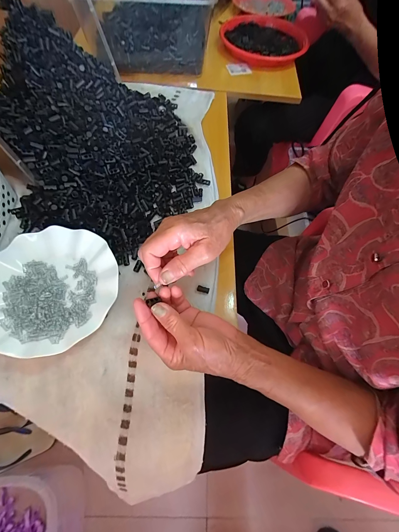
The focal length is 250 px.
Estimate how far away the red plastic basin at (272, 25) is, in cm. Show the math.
Edge pixels: (220, 39), (309, 43)
Real size ≈ 25.1 cm
Size in the image = √((309 - 220)² + (43 - 39)²) = 89 px
Depth = focal length × real size / size in the image = 250 × 25.1 / 89 = 70.5 cm
